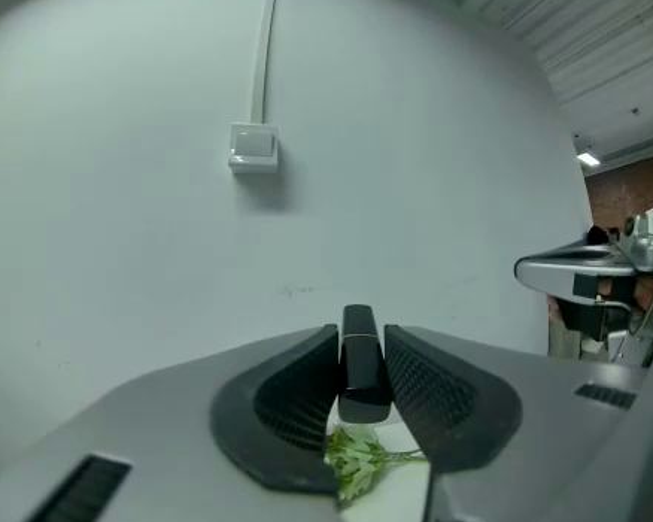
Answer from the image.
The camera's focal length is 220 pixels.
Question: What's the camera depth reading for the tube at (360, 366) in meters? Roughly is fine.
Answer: Around 0.11 m.

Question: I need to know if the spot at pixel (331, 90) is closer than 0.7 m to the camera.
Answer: Yes.

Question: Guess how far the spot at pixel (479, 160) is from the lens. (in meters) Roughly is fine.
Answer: Around 0.55 m.

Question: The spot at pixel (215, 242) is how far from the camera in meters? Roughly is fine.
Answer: Around 0.38 m.

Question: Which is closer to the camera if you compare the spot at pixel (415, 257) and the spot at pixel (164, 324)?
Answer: The spot at pixel (164, 324).

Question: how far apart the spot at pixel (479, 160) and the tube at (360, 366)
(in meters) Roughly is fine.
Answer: Around 0.72 m.

